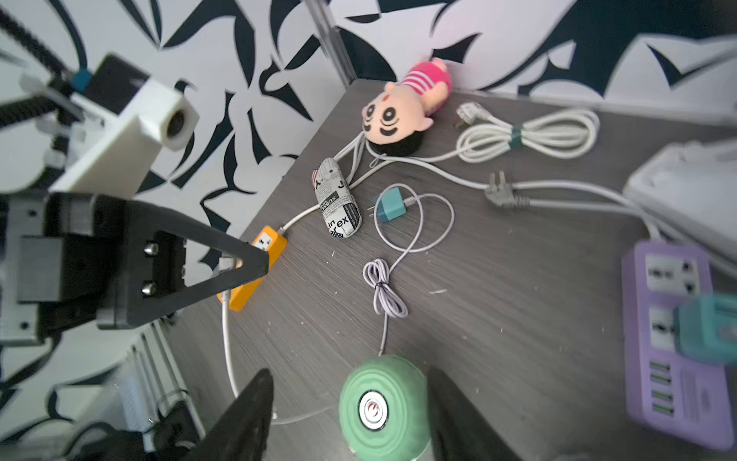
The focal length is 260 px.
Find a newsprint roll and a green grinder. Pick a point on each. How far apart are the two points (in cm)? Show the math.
Newsprint roll: pixel (336, 199), depth ≈ 44.8 cm
Green grinder: pixel (381, 402), depth ≈ 22.6 cm
Offset in the image plane ≈ 20.1 cm
Depth offset = 44.8 − 22.6 = 22.2 cm
Total distance = √(offset in the image plane² + depth offset²) = √(20.1² + 22.2²) = 29.9 cm
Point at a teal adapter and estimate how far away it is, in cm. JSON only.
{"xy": [388, 205], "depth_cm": 41.5}
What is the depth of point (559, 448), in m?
0.247
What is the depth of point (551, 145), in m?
0.366
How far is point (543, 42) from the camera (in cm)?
38.2
